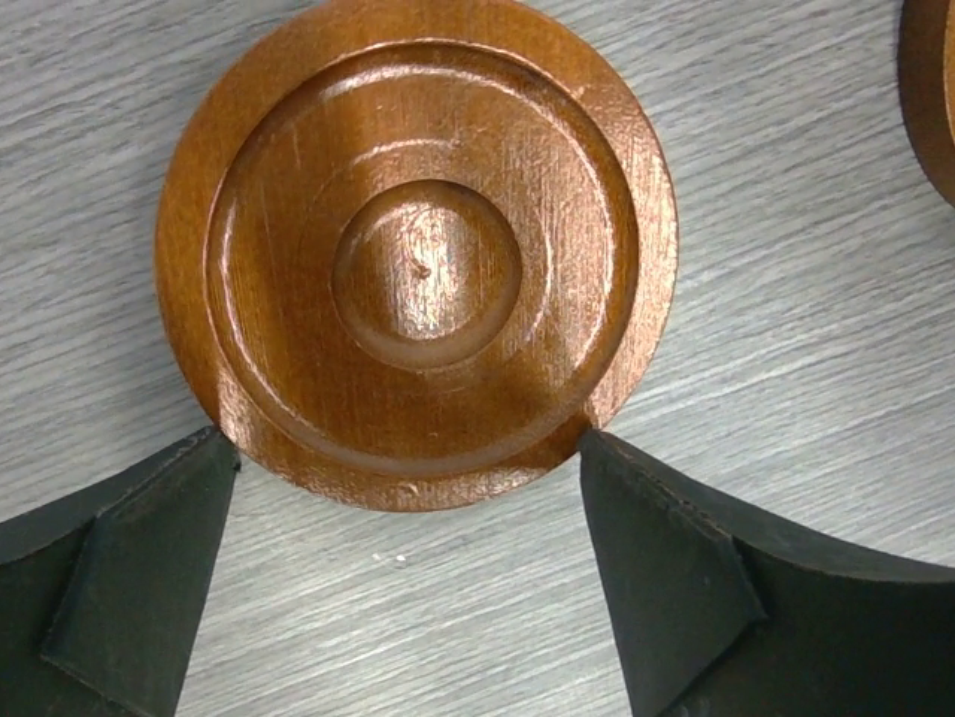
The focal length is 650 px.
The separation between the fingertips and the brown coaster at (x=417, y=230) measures 0.049 metres.
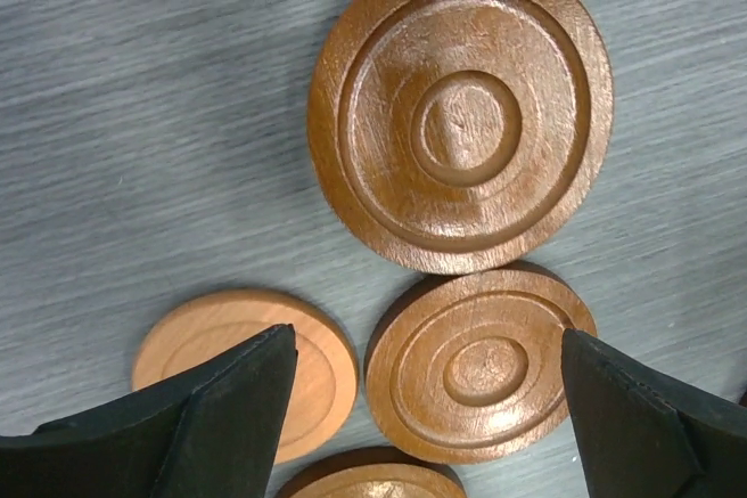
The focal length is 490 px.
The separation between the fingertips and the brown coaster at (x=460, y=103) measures 0.082 metres.
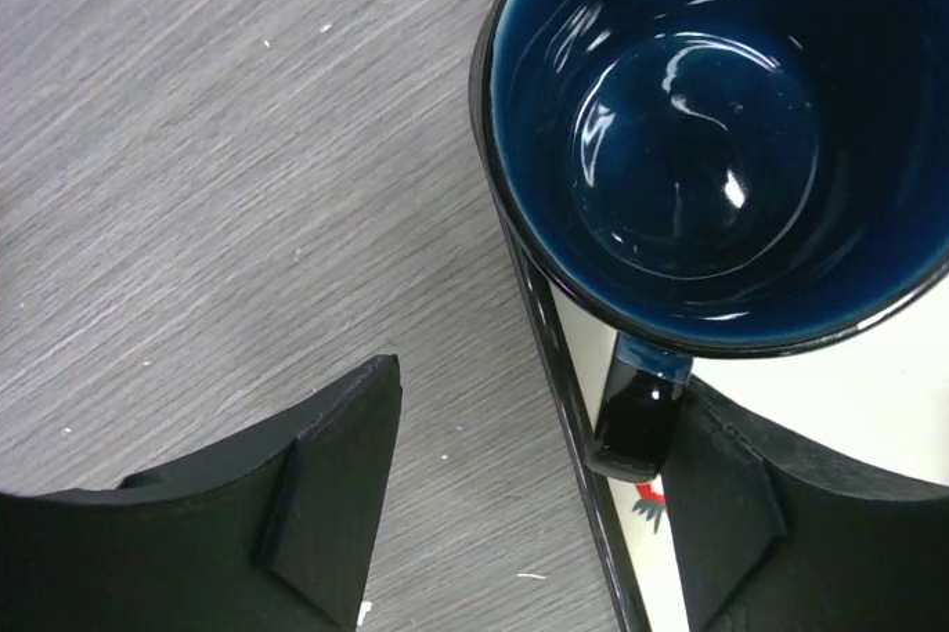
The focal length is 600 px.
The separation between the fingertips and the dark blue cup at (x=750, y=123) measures 0.089 metres.
